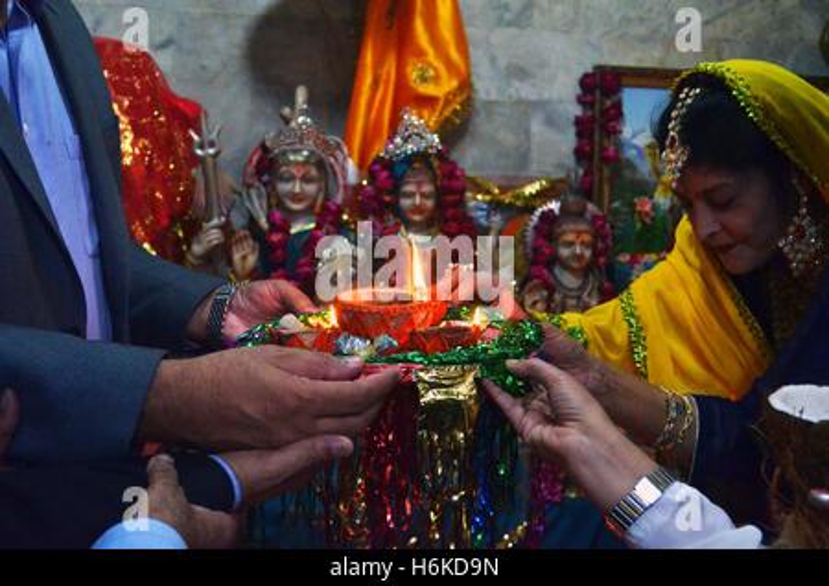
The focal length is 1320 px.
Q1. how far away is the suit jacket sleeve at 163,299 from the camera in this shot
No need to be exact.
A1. 113 centimetres

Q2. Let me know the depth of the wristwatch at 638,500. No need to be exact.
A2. 93 centimetres

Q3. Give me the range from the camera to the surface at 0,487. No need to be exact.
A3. 84 centimetres

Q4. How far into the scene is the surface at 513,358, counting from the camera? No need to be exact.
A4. 96 centimetres

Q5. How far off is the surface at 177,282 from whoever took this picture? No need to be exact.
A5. 114 centimetres

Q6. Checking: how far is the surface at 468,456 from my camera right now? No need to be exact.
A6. 96 centimetres

